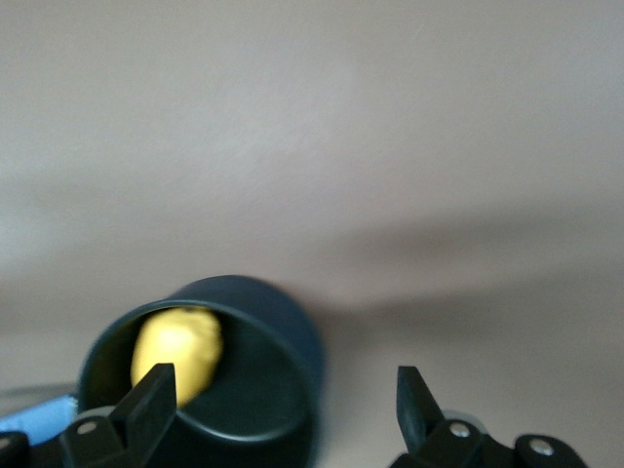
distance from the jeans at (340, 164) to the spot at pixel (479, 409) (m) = not visible
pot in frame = yep
